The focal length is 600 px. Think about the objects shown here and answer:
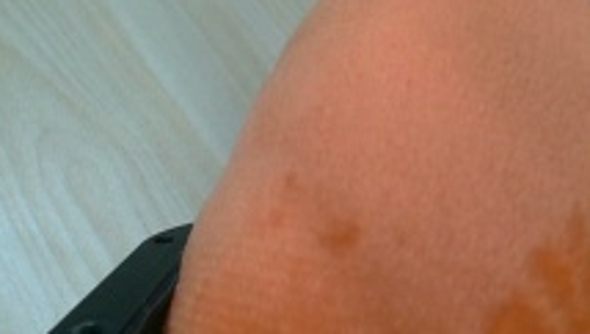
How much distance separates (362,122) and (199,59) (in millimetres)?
140

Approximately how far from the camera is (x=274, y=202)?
0.066 metres

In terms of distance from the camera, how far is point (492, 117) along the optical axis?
0.062m

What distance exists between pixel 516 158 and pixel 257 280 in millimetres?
30

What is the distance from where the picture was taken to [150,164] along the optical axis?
0.606ft

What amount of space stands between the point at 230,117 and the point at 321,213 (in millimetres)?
128

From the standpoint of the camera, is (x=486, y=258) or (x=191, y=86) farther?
(x=191, y=86)

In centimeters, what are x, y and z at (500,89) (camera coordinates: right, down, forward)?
(2.2, -0.8, 6.3)

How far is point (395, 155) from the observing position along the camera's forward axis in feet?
0.202

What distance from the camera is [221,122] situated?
18.7 centimetres

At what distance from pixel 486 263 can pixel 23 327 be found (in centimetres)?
15.2

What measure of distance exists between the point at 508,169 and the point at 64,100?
0.546ft

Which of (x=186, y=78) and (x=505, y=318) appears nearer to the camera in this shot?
(x=505, y=318)

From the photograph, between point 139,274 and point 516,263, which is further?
point 139,274

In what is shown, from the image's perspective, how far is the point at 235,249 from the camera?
0.067 m

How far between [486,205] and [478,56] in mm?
17

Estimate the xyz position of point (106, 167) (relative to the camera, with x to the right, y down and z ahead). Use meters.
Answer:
(-0.055, 0.000, 0.186)

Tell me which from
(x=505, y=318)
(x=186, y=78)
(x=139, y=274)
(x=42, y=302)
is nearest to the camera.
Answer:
(x=505, y=318)

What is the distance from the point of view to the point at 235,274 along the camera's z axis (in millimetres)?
65

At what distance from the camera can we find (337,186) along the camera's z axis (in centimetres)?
6.2

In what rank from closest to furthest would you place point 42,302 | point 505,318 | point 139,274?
point 505,318 → point 139,274 → point 42,302

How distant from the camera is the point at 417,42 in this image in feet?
0.219

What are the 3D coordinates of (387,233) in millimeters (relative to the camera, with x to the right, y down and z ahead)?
(9, 7, 59)
